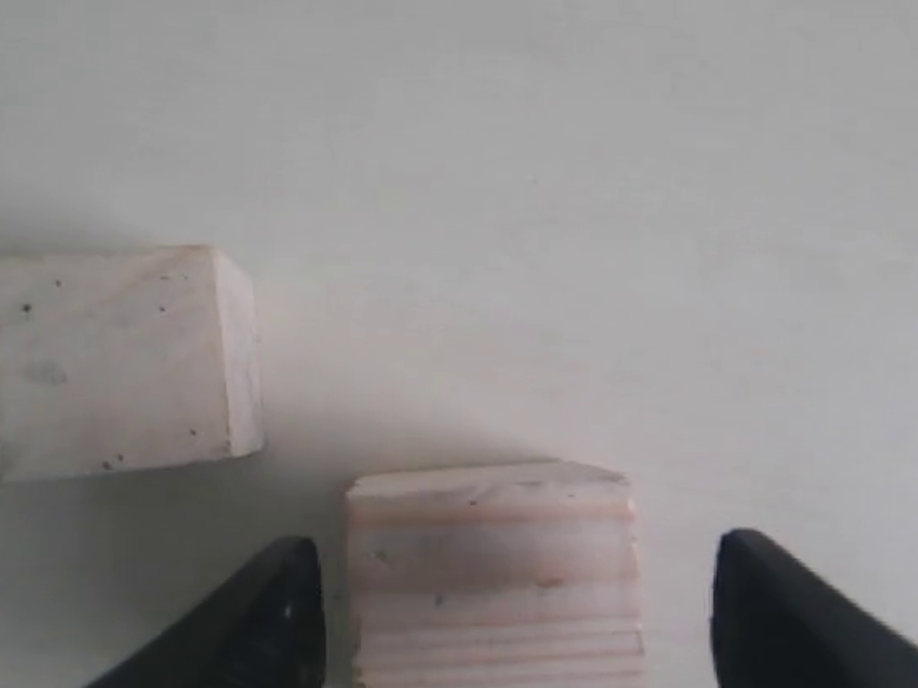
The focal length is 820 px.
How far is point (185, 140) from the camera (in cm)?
18.7
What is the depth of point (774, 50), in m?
0.206
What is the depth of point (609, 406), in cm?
19.6
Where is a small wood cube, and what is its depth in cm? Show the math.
Pixel: (120, 361)
Opposite edges: (112, 256), (128, 469)
Apparent size = sqrt((128 - 112)^2 + (469 - 256)^2) = 214 px
Actual size: about 3.8 cm
Distance from the camera = focal length * actual size / apparent size = 820 * 3.8 / 214 = 14.6 cm
